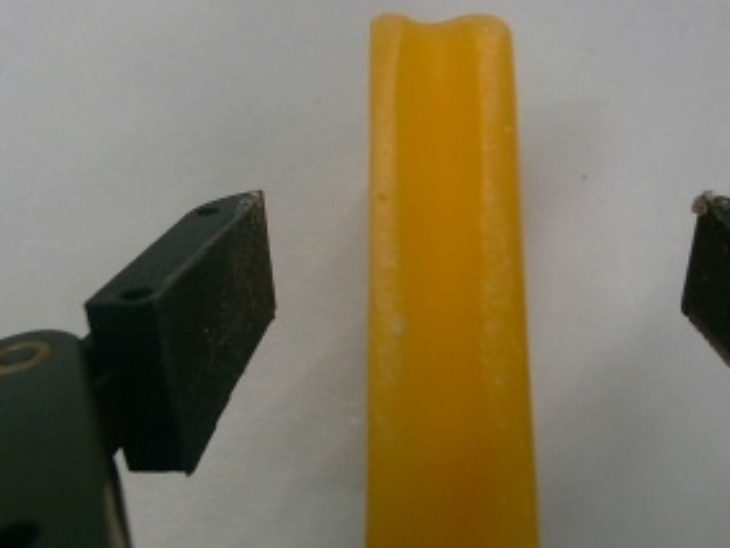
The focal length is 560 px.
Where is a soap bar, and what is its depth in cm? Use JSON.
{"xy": [451, 402], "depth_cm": 9.6}
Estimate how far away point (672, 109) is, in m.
0.184
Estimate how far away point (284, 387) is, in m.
0.161
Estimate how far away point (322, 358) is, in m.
0.163
